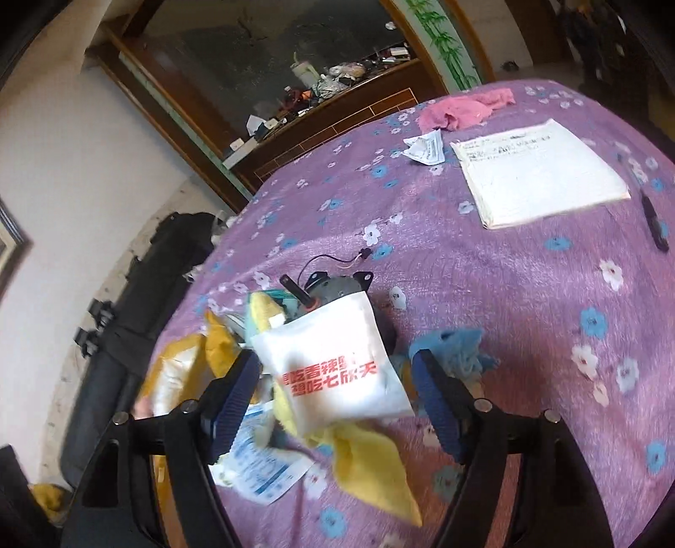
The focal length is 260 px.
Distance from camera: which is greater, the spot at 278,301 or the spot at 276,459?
the spot at 278,301
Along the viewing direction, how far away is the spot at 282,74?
about 1031mm
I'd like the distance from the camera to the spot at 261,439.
about 158mm
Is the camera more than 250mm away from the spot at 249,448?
no
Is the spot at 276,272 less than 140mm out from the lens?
no
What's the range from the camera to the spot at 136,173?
about 1251mm
